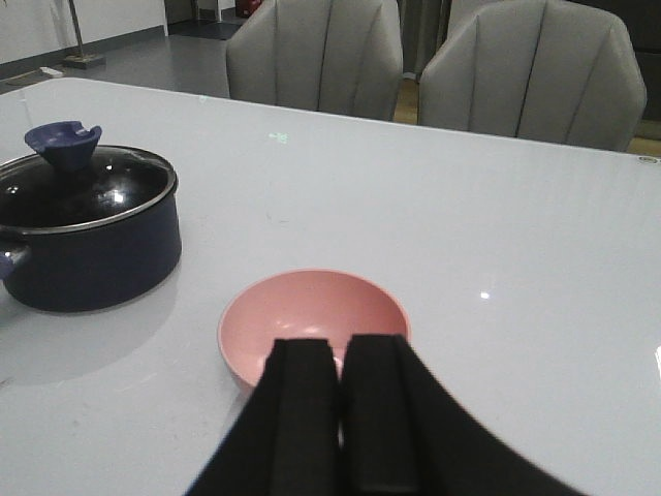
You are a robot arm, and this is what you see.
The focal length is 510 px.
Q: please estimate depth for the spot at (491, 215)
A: about 0.63 metres
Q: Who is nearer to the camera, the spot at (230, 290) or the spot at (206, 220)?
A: the spot at (230, 290)
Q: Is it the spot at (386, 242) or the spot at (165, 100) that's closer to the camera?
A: the spot at (386, 242)
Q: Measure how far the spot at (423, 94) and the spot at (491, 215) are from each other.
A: about 0.65 metres
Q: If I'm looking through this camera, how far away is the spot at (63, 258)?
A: about 0.41 metres
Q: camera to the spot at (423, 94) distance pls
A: about 1.20 metres
